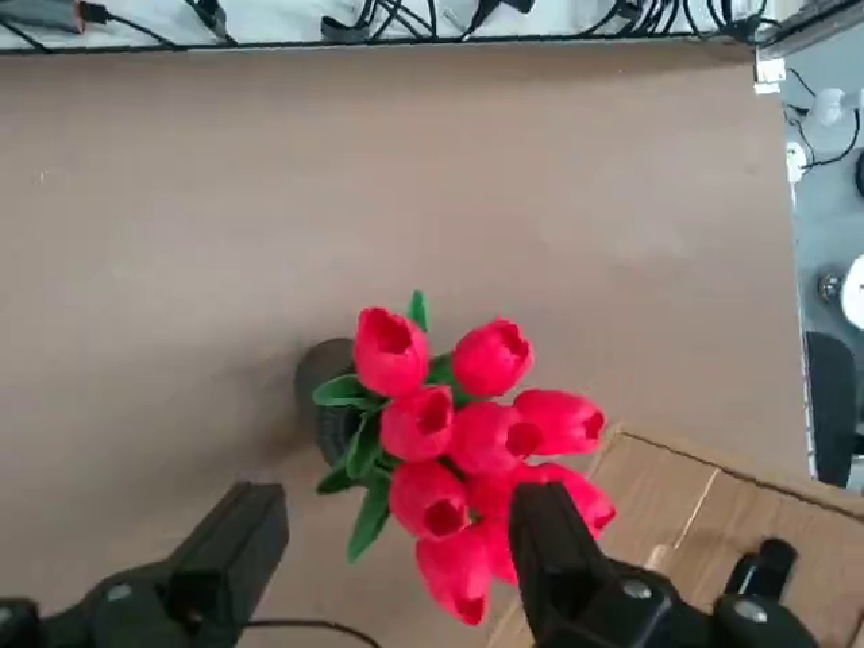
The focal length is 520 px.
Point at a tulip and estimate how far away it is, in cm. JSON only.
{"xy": [493, 357], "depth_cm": 23.6}
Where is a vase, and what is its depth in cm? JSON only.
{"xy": [326, 361], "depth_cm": 46.9}
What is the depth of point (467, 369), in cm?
24.6
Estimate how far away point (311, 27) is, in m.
0.507
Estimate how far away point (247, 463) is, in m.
0.511
